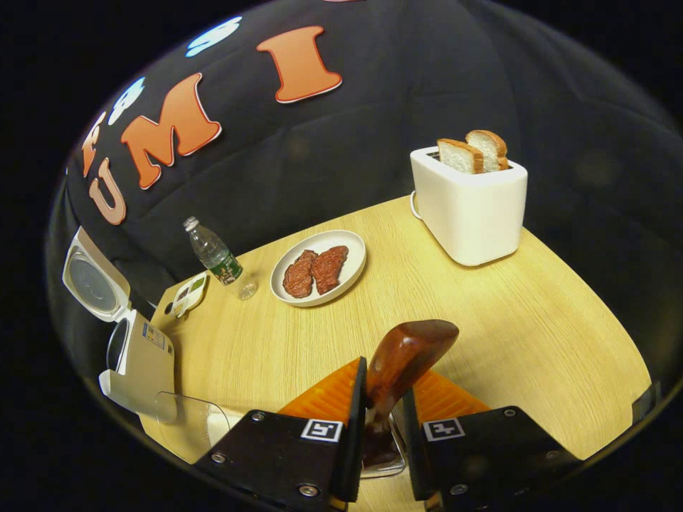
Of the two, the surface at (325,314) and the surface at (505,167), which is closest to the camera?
surface at (505,167)

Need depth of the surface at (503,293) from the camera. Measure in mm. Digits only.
249

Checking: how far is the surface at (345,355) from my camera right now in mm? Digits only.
274

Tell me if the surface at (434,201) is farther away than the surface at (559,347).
Yes.

